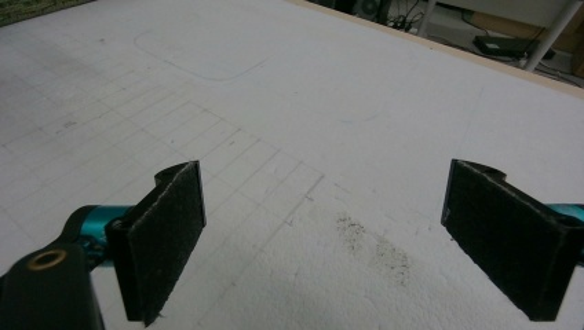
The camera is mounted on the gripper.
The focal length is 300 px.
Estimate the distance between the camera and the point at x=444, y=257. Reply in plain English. It's 6.9 inches away.
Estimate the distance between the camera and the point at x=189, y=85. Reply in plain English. It's 10.9 inches away.
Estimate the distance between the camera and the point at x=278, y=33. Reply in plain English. It's 14.4 inches away.
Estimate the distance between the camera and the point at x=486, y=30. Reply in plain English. It's 82.8 inches away.
